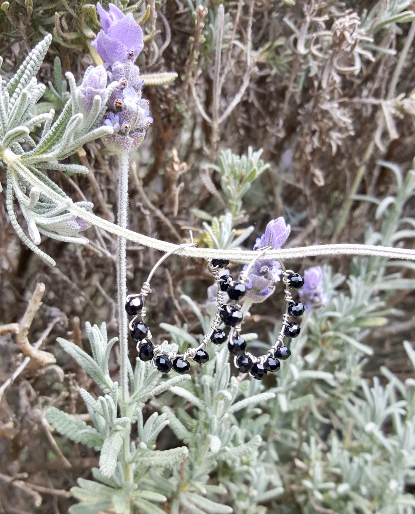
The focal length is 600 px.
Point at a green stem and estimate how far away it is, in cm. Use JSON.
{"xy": [122, 303], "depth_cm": 15.9}
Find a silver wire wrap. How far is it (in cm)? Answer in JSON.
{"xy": [142, 312], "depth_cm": 15.1}
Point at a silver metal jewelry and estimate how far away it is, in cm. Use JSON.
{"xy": [237, 316], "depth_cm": 14.6}
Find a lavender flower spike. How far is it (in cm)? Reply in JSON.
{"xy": [267, 268], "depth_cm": 16.5}
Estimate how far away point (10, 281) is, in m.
0.218
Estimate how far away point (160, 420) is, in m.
0.185
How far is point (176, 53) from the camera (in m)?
0.223
